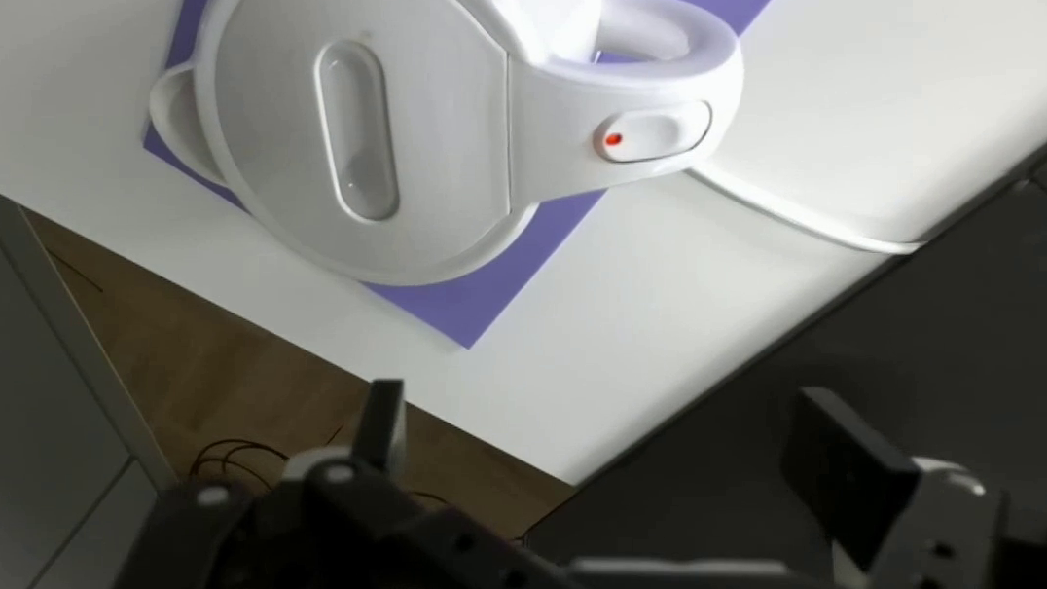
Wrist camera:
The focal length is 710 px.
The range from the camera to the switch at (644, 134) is 23.3 centimetres.
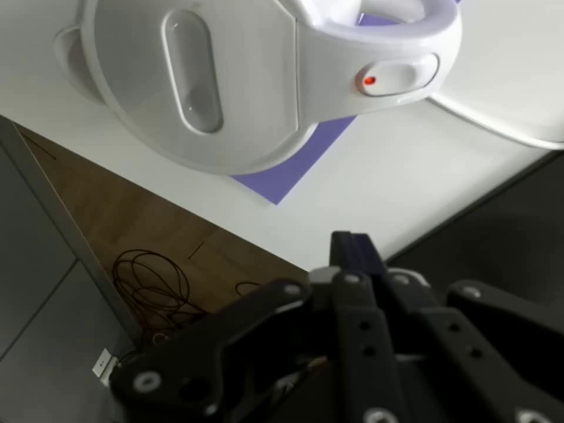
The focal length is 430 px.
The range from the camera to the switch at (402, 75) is 20.5 centimetres.
